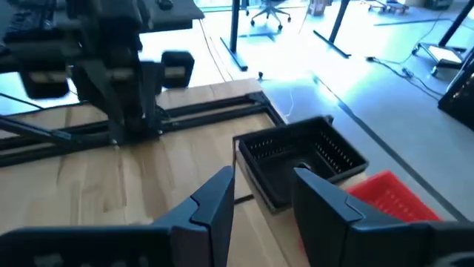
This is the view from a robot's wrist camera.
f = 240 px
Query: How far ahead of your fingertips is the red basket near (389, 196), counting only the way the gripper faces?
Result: 6.9 inches
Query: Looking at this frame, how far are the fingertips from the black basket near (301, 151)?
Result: 12.9 inches
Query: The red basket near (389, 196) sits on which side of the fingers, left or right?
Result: Right
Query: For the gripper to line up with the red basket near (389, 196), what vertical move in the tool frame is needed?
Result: Down 5.4 inches
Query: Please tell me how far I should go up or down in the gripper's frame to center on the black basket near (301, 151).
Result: Down 4.8 inches
